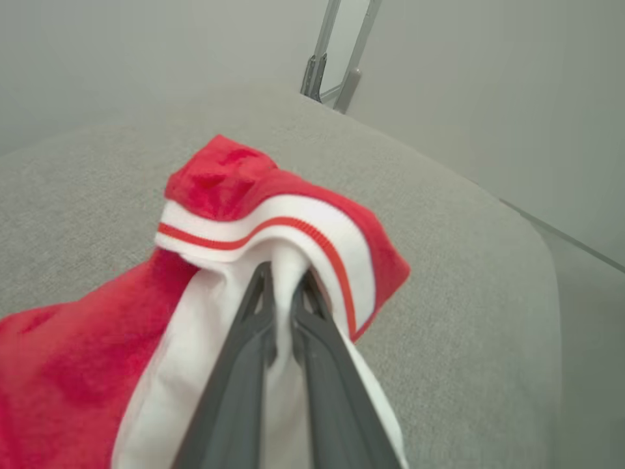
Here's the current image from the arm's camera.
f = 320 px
Q1. what depth is the surface at x=92, y=90 at
A1. 55.7 cm

Q2. How much is the distance from the surface at x=281, y=72 to the surface at x=72, y=88?
A2. 63.5 cm

Q3. The surface at x=310, y=52 is further than the surface at x=72, y=88 by how much?
A3. 55.1 cm

Q4. Give an estimate of the distance between the surface at x=401, y=133 and the surface at x=310, y=52.
A4. 40.6 cm

Q5. Depth of the surface at x=189, y=43 from the viewer?
A5. 67.8 cm

Q6. How far from the camera would you say the surface at x=480, y=170 is?
A6. 104.2 cm

Q7. distance camera the surface at x=281, y=72
A7. 101.2 cm

